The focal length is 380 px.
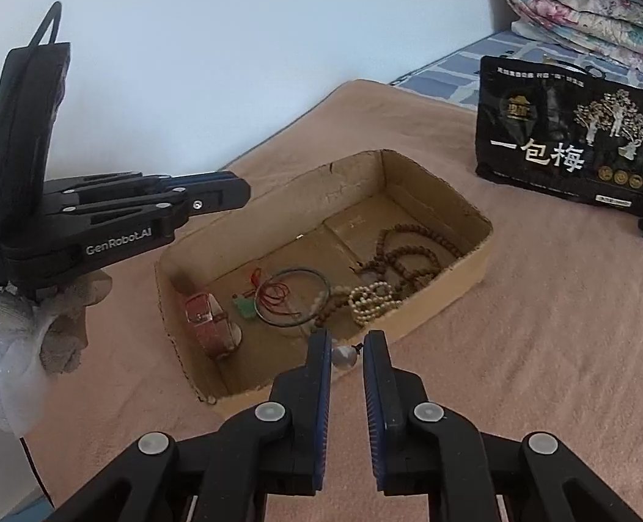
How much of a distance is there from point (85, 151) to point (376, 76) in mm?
548

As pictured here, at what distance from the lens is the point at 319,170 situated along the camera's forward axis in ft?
1.223

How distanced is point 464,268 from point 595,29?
950 mm

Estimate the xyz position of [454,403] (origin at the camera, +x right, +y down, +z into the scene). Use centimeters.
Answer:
(9.7, 10.7, 25.3)

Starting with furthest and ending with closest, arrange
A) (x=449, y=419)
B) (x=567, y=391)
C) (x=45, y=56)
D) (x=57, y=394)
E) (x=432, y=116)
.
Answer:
(x=432, y=116)
(x=57, y=394)
(x=567, y=391)
(x=45, y=56)
(x=449, y=419)

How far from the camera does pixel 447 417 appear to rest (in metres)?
0.079

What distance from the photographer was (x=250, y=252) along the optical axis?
1.246ft

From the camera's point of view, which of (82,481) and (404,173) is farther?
(404,173)

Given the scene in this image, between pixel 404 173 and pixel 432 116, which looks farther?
pixel 432 116

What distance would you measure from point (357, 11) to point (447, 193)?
0.454m

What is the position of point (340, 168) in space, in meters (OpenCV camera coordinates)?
(0.020, -0.095, 0.381)

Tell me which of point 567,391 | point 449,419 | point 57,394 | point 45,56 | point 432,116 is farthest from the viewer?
point 432,116

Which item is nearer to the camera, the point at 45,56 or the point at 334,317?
the point at 45,56

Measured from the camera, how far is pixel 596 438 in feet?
0.660

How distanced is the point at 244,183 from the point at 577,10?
3.447 ft

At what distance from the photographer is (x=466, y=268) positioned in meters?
0.277

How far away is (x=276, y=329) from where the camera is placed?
322mm

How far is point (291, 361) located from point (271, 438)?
0.227 m

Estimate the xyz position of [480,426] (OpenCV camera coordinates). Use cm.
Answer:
(11.2, 12.1, 23.6)

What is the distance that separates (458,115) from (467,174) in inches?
5.71

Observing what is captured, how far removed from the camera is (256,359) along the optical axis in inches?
12.05

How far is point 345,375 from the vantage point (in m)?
0.288

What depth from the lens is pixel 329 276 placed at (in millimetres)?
352
